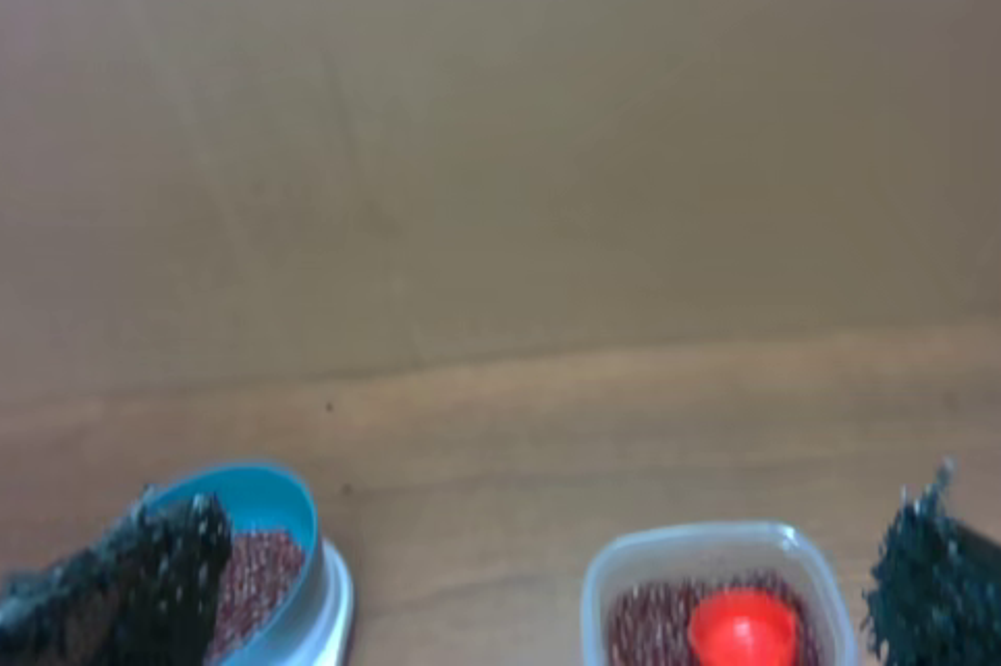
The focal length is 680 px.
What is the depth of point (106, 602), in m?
0.070
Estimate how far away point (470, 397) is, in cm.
69.6
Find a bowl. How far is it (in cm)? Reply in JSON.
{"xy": [702, 550], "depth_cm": 46.3}
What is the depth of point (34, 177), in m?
0.605
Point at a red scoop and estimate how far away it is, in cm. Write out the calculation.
Pixel: (744, 625)
Endpoints: (688, 627), (796, 627)
Apparent size = 796 − 688 = 108 px
True size ≈ 6.7 cm
Depth = focal length × true size ÷ apparent size = 680 × 6.7 ÷ 108 = 42.2 cm
